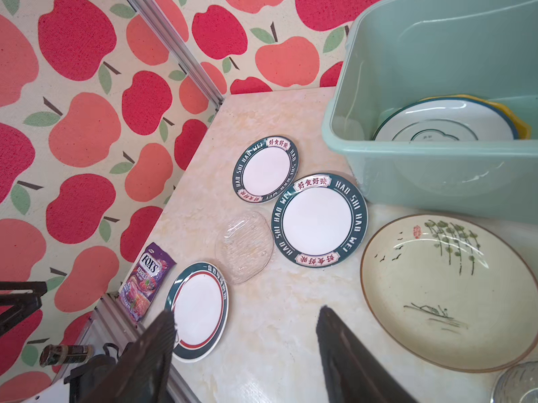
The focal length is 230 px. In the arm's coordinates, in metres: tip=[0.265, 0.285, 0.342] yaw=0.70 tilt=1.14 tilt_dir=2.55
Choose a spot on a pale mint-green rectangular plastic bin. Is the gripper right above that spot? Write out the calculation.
Pale mint-green rectangular plastic bin: at (478, 188)
Spot straight below the gripper: (359, 343)
Error right in the image ≈ 0.174 m
Error up in the image ≈ 0.131 m
Image right, in the arm's axes = (cos(yaw), sin(yaw)) = (cos(0.70), sin(0.70)) = (0.765, 0.644)
Image up, in the arm's axes = (-sin(yaw), cos(yaw)) = (-0.644, 0.765)
Move = error right * image right + error up * image up = 0.174 * (0.765, 0.644) + 0.131 * (-0.644, 0.765) = (0.049, 0.212) m
Target = tip + move = (0.265, 0.285) + (0.049, 0.212) = (0.314, 0.497) m
Distance to move = sqrt(0.049^2 + 0.212^2) = 0.218 m
Lined up (within 0.02 m)? 0.218 >= 0.02, so no
